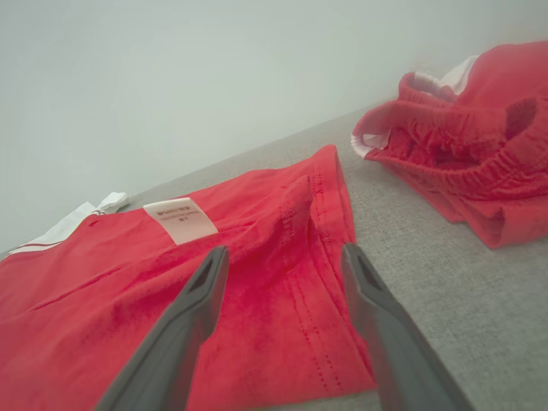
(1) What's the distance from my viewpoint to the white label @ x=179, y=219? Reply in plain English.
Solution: 150 mm or so.
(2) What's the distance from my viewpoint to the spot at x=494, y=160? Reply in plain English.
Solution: 130 mm or so.
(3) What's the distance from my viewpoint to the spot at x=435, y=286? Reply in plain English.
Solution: 131 mm or so.
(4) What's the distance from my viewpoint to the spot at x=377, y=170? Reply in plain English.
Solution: 221 mm or so.
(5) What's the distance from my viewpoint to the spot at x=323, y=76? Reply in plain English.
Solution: 486 mm or so.
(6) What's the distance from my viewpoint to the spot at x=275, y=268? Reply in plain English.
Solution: 155 mm or so.
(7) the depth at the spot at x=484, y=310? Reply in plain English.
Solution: Depth: 116 mm.
